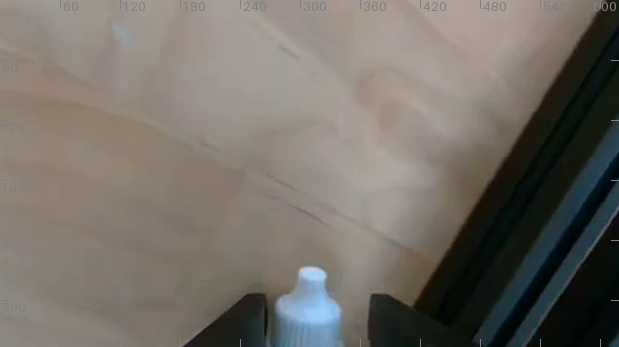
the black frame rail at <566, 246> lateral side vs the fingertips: right
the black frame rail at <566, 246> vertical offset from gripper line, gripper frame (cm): 1.1 up
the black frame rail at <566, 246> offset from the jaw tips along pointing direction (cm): 1.4
